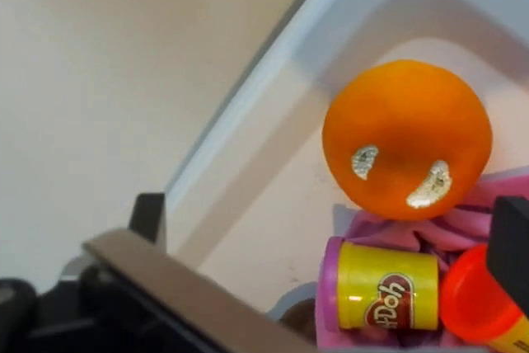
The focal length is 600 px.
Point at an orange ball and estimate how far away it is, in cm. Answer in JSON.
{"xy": [407, 136], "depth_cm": 26.3}
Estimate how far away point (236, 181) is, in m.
0.367
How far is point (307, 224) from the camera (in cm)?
36.9
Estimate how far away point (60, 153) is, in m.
0.630
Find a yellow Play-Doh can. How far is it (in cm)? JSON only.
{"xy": [390, 287], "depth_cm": 30.1}
